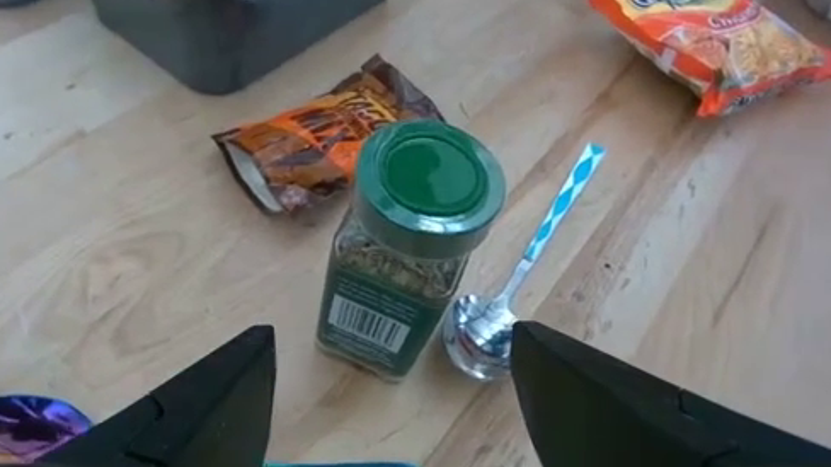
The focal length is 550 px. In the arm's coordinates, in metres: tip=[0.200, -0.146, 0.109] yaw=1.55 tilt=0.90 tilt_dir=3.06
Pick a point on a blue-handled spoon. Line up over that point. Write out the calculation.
Blue-handled spoon: pixel (518, 282)
Where the gripper would land: (337, 460)
Error right in the image: about 0.089 m
Error up in the image: about 0.086 m
Image right, in the arm's axes = (cos(yaw), sin(yaw)) = (cos(1.55), sin(1.55)) = (0.021, 1.000)
Image up, in the arm's axes = (-sin(yaw), cos(yaw)) = (-1.000, 0.021)
Move = error right * image right + error up * image up = 0.089 * (0.021, 1.000) + 0.086 * (-1.000, 0.021) = (-0.084, 0.091) m
Target = tip + move = (0.200, -0.146) + (-0.084, 0.091) = (0.116, -0.055) m
Distance to move = sqrt((-0.084)^2 + 0.091^2) = 0.124 m
Already lined up (within 0.02 m)? 0.124 >= 0.02, so no
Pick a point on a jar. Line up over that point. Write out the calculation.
Jar: pixel (406, 249)
Where the gripper would land: (337, 460)
Error right in the image: about 0.012 m
Error up in the image: about 0.041 m
Image right, in the arm's axes = (cos(yaw), sin(yaw)) = (cos(1.55), sin(1.55)) = (0.021, 1.000)
Image up, in the arm's axes = (-sin(yaw), cos(yaw)) = (-1.000, 0.021)
Move = error right * image right + error up * image up = 0.012 * (0.021, 1.000) + 0.041 * (-1.000, 0.021) = (-0.041, 0.013) m
Target = tip + move = (0.200, -0.146) + (-0.041, 0.013) = (0.159, -0.133) m
Distance to move = sqrt((-0.041)^2 + 0.013^2) = 0.043 m
Already lined up (within 0.02 m)? 0.043 >= 0.02, so no
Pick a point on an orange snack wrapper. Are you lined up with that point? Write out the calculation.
Orange snack wrapper: pixel (317, 137)
Where the gripper would land: (337, 460)
Error right in the image: about -0.013 m
Error up in the image: about 0.152 m
Image right, in the arm's axes = (cos(yaw), sin(yaw)) = (cos(1.55), sin(1.55)) = (0.021, 1.000)
Image up, in the arm's axes = (-sin(yaw), cos(yaw)) = (-1.000, 0.021)
Move = error right * image right + error up * image up = -0.013 * (0.021, 1.000) + 0.152 * (-1.000, 0.021) = (-0.152, -0.010) m
Target = tip + move = (0.200, -0.146) + (-0.152, -0.010) = (0.048, -0.156) m
Distance to move = sqrt((-0.152)^2 + (-0.010)^2) = 0.152 m
Lined up (within 0.02 m)? 0.152 >= 0.02, so no
